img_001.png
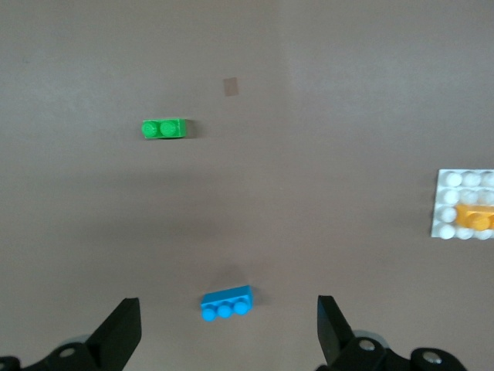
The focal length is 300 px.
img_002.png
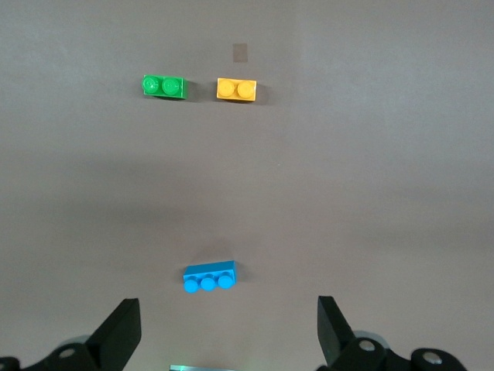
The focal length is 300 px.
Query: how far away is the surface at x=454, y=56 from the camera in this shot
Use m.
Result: approximately 0.501 metres
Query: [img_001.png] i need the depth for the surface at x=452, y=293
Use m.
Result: approximately 0.574 metres
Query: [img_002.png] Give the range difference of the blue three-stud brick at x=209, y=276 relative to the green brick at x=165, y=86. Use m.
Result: approximately 0.079 metres
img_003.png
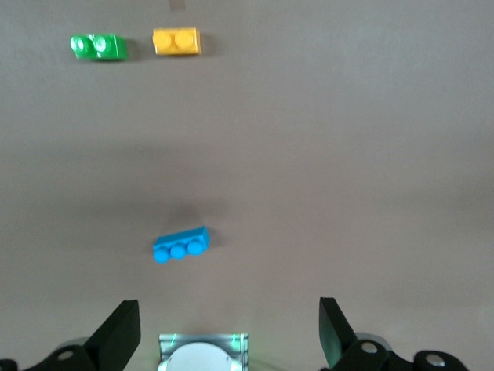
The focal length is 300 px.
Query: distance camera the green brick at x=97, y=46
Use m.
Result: approximately 0.432 metres
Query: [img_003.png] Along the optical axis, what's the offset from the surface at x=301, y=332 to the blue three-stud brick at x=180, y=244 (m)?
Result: approximately -0.121 metres
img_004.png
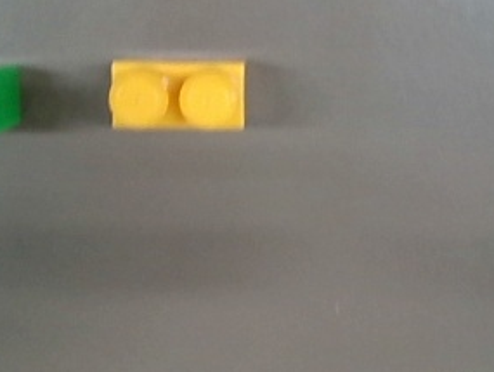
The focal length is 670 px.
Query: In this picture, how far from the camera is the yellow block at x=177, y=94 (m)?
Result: approximately 0.313 metres
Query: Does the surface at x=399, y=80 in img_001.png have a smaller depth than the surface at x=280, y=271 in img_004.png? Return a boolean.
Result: false
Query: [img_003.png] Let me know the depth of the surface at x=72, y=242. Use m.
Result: approximately 0.584 metres
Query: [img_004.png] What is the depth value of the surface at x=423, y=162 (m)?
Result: approximately 0.361 metres
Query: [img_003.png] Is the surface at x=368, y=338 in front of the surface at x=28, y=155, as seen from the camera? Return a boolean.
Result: false
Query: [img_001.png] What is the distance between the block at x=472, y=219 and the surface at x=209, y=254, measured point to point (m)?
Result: approximately 0.465 metres
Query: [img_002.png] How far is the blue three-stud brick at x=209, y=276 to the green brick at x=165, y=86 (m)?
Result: approximately 0.334 metres
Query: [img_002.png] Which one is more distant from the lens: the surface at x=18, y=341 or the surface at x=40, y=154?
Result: the surface at x=18, y=341
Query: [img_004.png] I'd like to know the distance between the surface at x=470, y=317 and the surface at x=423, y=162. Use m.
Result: approximately 0.095 metres
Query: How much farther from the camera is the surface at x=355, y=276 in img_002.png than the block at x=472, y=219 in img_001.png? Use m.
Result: 0.101 metres
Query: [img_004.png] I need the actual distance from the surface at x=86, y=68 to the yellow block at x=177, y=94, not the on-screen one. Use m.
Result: approximately 0.066 metres
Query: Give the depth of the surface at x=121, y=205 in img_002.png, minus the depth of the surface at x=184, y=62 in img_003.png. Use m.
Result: 0.075 metres
